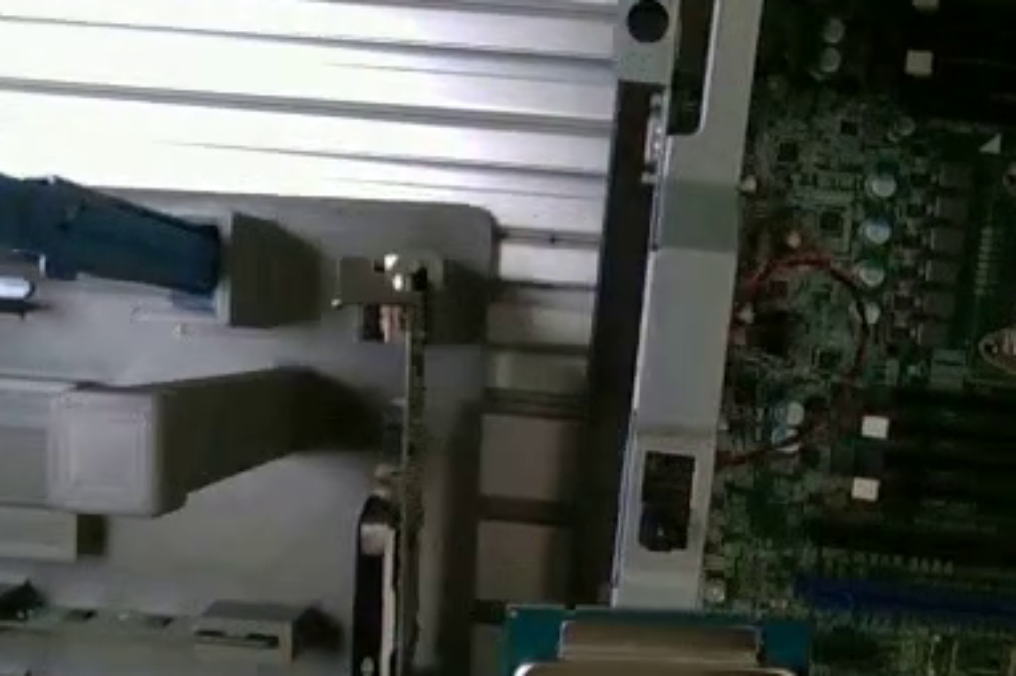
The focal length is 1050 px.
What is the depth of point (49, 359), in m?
0.375
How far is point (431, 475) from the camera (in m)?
0.381
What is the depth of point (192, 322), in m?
0.372
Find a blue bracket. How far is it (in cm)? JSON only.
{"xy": [78, 229], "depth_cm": 25.2}
